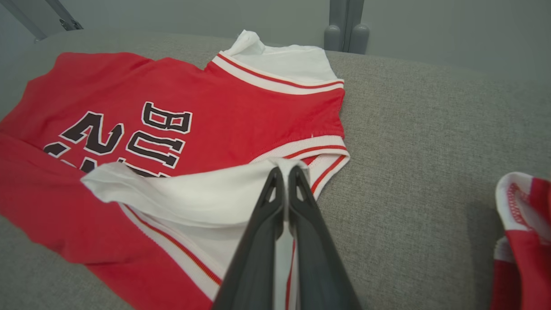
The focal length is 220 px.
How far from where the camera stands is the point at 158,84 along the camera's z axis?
24.1 centimetres

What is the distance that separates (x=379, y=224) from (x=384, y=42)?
0.434m

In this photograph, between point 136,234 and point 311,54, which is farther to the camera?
point 311,54

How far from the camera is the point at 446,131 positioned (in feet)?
0.596

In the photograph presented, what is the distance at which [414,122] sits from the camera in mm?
190

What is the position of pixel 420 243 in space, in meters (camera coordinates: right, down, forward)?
(0.094, 0.057, 0.141)

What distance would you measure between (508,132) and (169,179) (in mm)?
276

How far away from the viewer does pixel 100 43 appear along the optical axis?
0.344 metres

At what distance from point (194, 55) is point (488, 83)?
0.328m

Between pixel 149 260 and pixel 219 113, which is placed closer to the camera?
pixel 149 260

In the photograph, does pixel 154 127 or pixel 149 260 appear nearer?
pixel 149 260

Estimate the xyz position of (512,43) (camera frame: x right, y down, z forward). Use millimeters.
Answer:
(403, -190, 351)

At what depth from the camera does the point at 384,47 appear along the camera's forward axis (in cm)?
45.6

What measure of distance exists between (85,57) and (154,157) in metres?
0.217

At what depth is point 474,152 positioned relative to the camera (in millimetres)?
169

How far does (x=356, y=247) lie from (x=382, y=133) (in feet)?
0.317

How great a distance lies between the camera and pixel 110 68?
0.880 feet

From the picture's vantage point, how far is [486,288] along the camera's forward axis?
0.408ft

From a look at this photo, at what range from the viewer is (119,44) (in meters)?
0.334

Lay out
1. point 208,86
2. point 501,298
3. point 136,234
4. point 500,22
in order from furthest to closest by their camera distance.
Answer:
1. point 500,22
2. point 208,86
3. point 136,234
4. point 501,298

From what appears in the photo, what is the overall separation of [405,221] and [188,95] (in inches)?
8.65

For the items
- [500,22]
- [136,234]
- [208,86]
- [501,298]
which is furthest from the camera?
[500,22]

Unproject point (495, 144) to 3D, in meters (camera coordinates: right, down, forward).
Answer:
(0.177, -0.009, 0.171)
